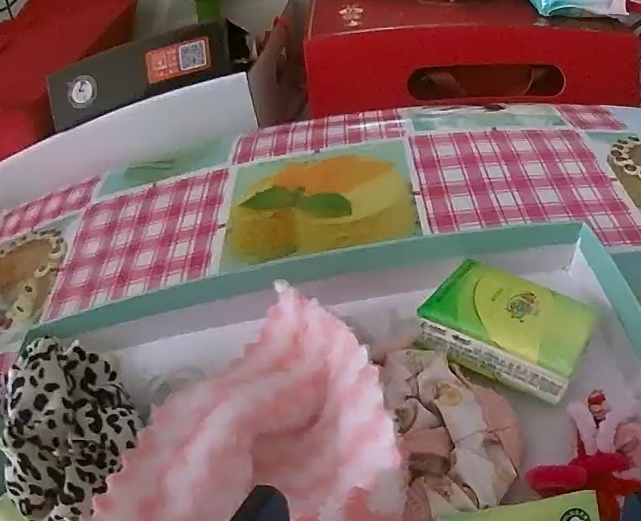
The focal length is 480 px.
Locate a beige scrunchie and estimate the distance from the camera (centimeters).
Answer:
(465, 441), 14.4 centimeters

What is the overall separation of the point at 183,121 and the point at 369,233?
0.238 metres

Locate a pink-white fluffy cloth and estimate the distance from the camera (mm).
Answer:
(285,418), 164 mm

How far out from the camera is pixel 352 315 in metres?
0.217

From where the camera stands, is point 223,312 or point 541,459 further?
point 223,312

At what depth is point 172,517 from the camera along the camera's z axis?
0.415 ft

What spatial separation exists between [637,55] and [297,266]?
0.422 meters

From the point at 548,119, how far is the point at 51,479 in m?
0.366

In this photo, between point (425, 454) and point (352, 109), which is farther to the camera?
point (352, 109)

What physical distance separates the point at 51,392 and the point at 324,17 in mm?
435

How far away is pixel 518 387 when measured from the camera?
0.162 m

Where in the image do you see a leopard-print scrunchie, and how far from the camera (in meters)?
(66,426), 0.145 meters

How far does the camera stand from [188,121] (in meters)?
0.407

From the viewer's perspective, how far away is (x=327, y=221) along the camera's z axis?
0.897ft

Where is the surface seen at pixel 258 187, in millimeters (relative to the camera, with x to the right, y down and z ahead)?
(-42, -48, 310)

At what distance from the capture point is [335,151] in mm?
323

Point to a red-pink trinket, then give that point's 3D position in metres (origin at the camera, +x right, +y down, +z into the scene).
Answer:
[590, 457], at (0.088, 0.064, 0.130)

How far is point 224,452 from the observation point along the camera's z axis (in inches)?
5.51

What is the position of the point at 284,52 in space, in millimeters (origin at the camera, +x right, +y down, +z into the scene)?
(-52, -230, 501)

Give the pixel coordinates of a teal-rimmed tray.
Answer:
[316,254]

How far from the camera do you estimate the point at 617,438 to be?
12.9cm
